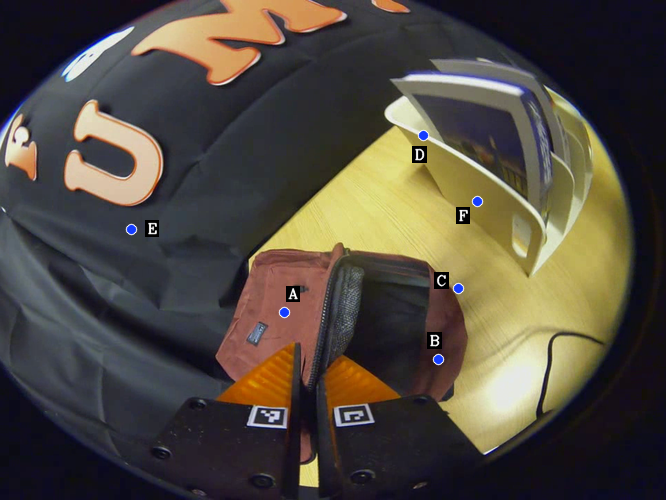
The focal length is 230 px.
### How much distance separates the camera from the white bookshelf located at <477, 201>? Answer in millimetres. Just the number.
240

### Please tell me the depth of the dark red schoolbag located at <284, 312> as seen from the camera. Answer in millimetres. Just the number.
382

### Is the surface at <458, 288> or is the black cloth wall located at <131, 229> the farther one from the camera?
black cloth wall located at <131, 229>

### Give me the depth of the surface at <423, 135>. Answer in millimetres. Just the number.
219

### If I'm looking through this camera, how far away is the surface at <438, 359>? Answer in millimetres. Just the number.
231

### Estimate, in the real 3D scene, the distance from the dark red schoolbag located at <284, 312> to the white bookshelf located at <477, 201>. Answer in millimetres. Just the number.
373

